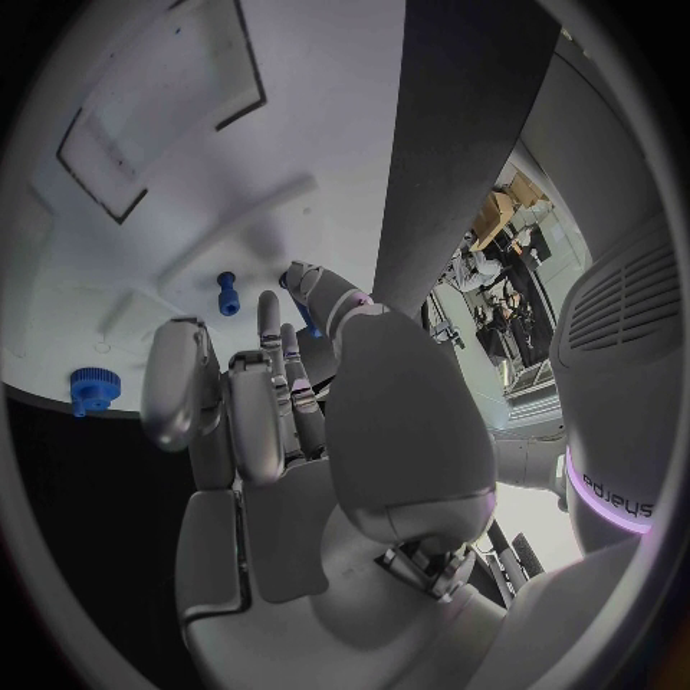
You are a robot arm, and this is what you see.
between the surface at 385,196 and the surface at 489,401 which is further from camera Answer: the surface at 489,401
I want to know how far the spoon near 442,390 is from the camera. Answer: I don't see any spoon in this image.
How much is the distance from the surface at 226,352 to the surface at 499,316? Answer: around 3.39 metres
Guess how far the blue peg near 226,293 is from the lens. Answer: around 0.10 metres
